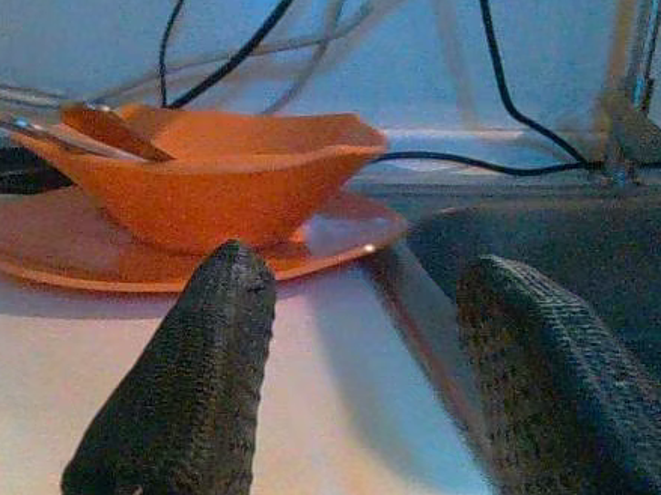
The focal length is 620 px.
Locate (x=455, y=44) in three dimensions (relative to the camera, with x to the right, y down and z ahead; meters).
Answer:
(0.108, -0.173, 0.519)

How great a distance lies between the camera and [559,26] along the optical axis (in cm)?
52.5

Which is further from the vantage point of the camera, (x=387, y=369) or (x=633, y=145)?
(x=633, y=145)

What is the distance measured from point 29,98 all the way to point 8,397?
0.338 meters

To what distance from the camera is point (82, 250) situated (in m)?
0.301

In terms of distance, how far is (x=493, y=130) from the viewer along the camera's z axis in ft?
1.807

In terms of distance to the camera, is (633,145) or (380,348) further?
(633,145)

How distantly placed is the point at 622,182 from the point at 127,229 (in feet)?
1.347

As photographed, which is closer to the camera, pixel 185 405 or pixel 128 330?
pixel 185 405

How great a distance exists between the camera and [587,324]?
0.247 feet

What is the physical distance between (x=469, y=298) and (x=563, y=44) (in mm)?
506

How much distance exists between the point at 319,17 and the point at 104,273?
30.9cm

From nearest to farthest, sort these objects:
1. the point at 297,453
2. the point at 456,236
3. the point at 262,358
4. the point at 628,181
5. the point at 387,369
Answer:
the point at 262,358 → the point at 297,453 → the point at 387,369 → the point at 456,236 → the point at 628,181

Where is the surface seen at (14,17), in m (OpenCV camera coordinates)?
(-0.244, -0.177, 0.458)

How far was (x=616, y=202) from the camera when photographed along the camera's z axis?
48.5 centimetres

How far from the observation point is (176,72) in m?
0.485

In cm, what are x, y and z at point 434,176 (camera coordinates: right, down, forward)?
(8.7, -5.8, 50.5)

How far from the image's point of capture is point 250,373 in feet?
0.261

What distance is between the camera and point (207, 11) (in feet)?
1.557

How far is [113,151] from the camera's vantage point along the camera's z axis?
0.885ft

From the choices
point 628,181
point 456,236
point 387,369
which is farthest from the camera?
point 628,181

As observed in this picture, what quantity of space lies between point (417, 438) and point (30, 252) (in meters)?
0.205

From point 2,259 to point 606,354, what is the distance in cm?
25.9
